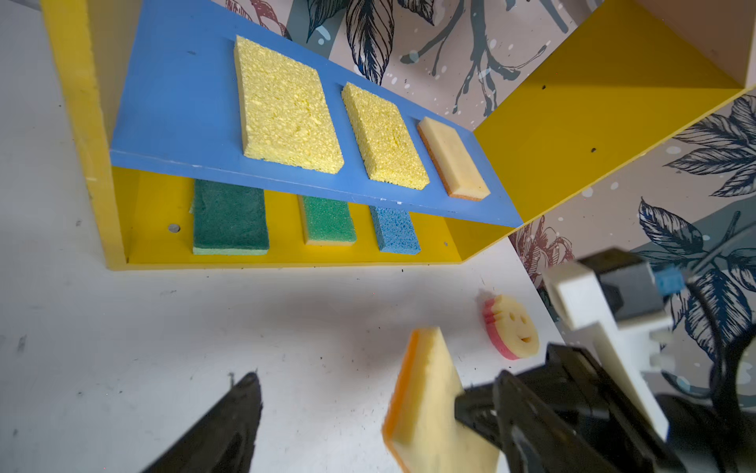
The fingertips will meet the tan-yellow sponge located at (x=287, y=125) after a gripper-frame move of 70 mm to the left, 63 mm up and 159 mm forward.
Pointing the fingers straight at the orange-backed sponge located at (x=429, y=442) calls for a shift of 31 mm to the right and 85 mm down.
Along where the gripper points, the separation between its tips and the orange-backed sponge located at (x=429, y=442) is 24 mm.
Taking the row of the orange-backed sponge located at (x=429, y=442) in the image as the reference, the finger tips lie above it.
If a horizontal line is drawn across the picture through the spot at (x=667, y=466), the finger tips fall above it.
